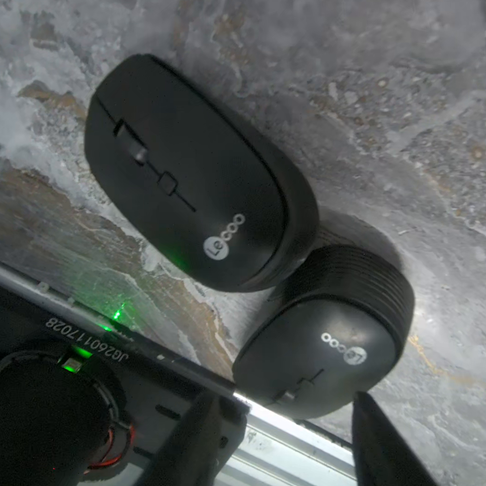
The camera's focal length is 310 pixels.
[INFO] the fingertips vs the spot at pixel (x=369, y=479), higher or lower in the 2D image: higher
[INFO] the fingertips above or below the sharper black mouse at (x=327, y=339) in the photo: below
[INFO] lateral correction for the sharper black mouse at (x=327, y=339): right: 0.016 metres
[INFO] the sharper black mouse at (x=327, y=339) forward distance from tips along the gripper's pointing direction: 0.032 metres
